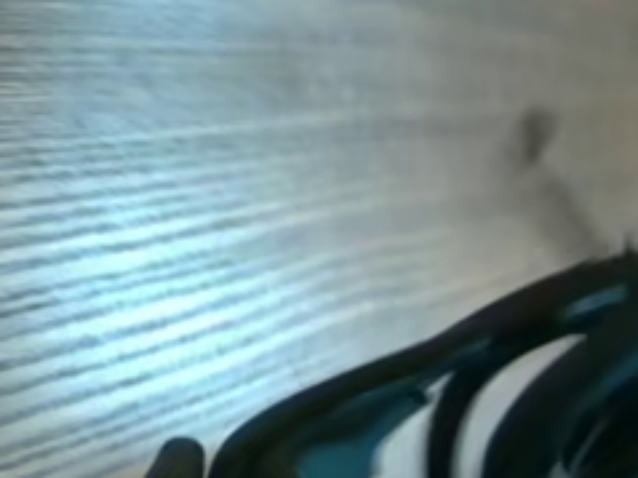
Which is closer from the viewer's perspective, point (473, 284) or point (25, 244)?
point (25, 244)

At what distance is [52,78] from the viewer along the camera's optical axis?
179mm

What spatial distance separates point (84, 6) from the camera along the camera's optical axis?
6.97 inches

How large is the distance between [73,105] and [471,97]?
0.161 metres

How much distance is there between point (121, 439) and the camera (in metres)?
0.245

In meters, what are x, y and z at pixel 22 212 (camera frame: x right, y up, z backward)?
(-0.066, 0.006, -0.188)

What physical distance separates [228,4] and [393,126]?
0.088 meters

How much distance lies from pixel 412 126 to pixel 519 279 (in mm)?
136

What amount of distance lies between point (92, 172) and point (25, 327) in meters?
0.041

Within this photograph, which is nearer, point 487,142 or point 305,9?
point 305,9

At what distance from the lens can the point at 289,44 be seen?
0.228 metres

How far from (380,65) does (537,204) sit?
0.144m

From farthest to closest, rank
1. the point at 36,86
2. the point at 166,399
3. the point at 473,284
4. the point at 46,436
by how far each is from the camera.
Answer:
1. the point at 473,284
2. the point at 166,399
3. the point at 46,436
4. the point at 36,86

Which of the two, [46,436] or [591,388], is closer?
[591,388]

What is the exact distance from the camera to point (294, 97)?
238mm

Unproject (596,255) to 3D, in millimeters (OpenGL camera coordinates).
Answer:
(138, -7, -455)

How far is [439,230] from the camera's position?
0.326 metres

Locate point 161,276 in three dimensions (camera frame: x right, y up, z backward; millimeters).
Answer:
(-42, -10, -230)

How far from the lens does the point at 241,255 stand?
249mm

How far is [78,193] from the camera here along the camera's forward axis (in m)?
0.197

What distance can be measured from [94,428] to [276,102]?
0.333 ft

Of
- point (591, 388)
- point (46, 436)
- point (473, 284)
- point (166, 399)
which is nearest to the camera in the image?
point (591, 388)

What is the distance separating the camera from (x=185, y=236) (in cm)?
22.9
